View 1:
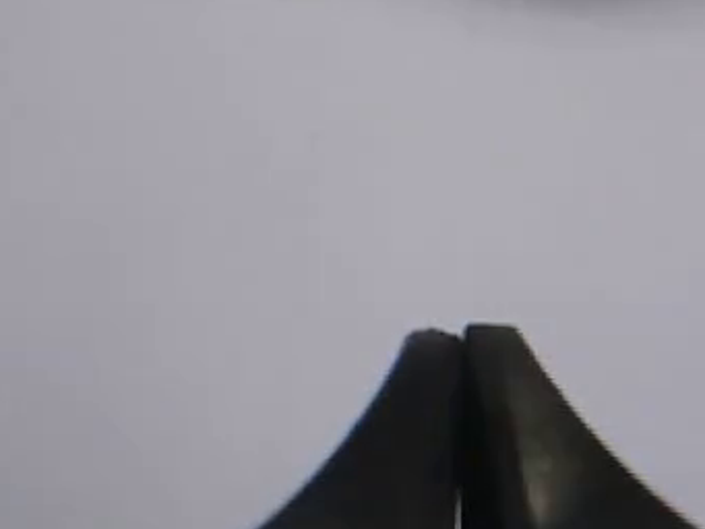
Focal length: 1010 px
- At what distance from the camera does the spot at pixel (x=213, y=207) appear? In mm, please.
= 320
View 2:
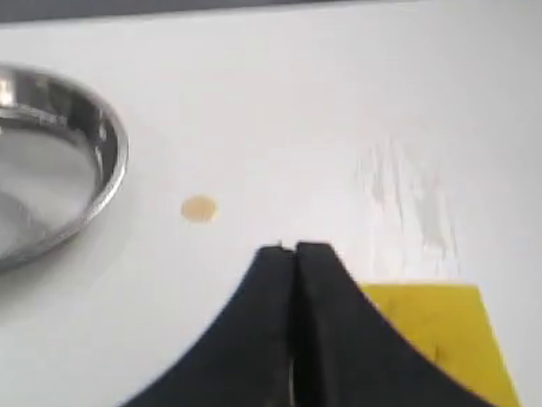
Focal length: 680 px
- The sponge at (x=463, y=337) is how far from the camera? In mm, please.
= 415
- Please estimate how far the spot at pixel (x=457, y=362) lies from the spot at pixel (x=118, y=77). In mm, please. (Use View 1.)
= 241
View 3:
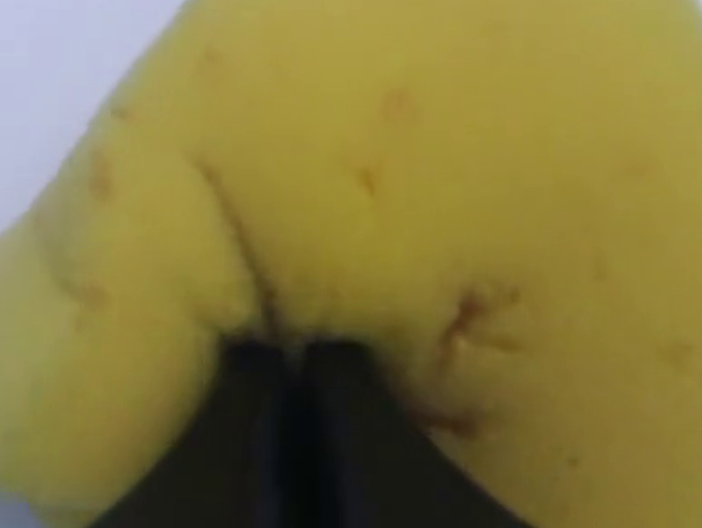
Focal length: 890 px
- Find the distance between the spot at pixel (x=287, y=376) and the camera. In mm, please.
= 104
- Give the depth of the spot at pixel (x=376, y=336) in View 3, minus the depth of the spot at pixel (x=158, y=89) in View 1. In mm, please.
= -203
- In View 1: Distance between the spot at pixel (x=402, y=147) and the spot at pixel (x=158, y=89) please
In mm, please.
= 78
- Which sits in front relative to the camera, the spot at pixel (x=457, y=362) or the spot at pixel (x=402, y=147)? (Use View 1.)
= spot at pixel (x=457, y=362)
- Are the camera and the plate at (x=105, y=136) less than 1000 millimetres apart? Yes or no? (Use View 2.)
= yes
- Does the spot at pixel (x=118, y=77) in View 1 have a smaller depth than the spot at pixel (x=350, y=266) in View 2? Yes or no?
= yes
